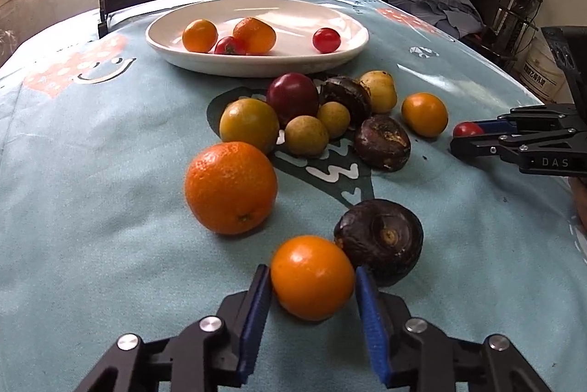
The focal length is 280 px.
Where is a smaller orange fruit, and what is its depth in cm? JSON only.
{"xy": [313, 278], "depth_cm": 10.4}
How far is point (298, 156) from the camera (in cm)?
19.0
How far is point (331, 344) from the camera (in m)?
0.116
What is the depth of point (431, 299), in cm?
13.5
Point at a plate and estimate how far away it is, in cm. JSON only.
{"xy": [295, 20], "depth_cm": 35.1}
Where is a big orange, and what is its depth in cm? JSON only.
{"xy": [232, 178], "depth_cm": 11.8}
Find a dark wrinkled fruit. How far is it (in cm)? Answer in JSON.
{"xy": [380, 234], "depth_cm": 13.4}
